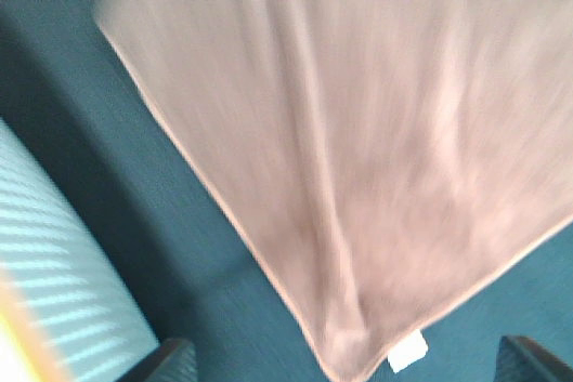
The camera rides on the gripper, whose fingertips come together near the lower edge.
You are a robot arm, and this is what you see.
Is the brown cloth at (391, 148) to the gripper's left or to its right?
Right for the brown cloth at (391, 148).
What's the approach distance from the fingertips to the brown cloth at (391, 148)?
Still 11.8 inches.
